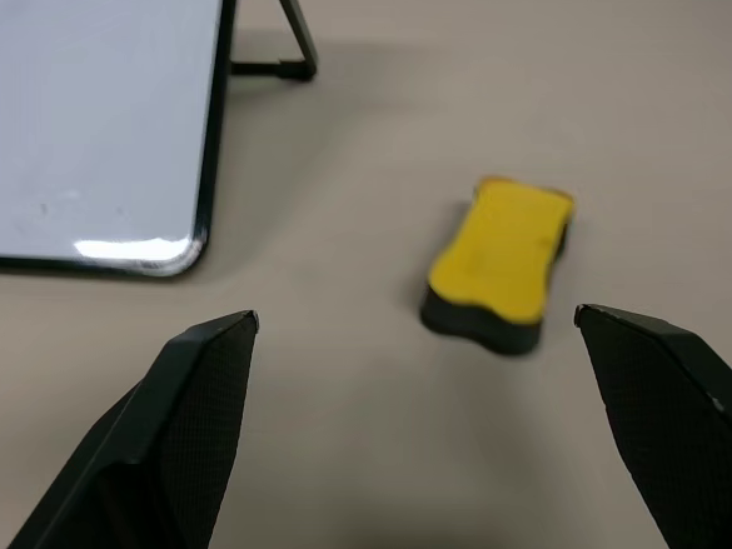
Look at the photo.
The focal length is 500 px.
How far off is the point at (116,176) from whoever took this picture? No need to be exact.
18 centimetres or so.
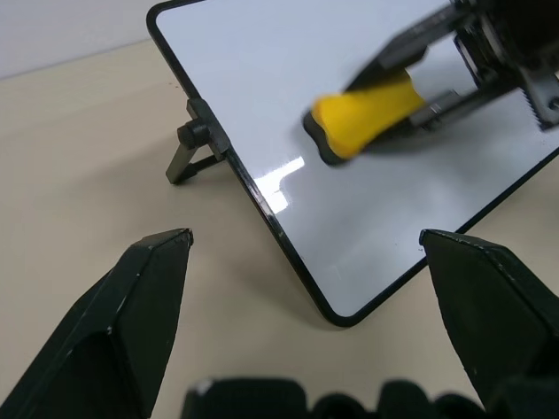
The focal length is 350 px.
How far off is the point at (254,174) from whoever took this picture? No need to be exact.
18 centimetres or so.
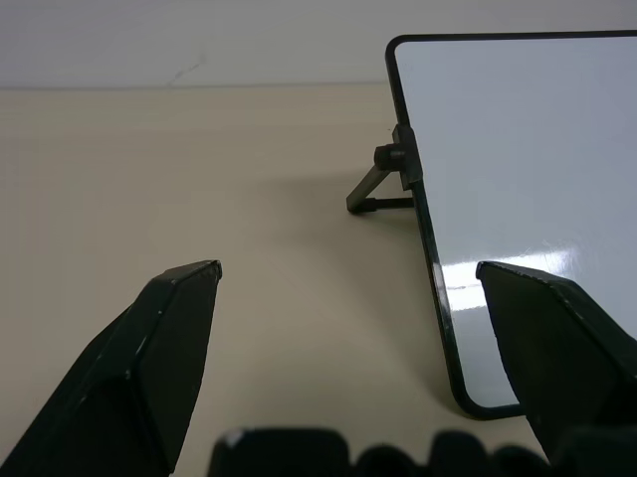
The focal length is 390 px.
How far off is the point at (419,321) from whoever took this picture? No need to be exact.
21 centimetres or so.
